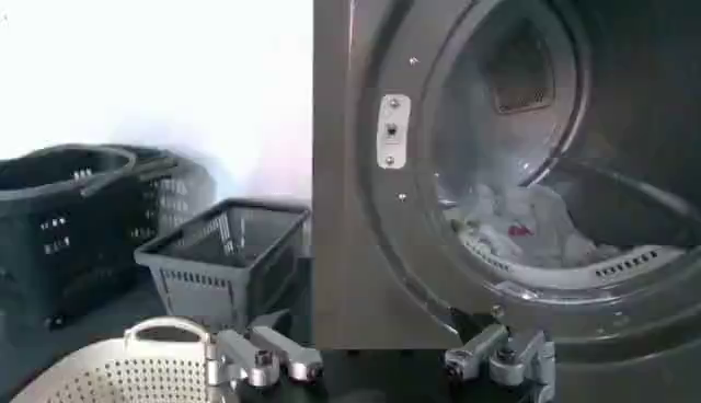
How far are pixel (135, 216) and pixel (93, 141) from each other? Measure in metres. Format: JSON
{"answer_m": 0.217}
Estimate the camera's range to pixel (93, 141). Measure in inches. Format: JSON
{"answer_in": 28.9}
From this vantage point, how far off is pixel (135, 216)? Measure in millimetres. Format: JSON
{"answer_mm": 654}
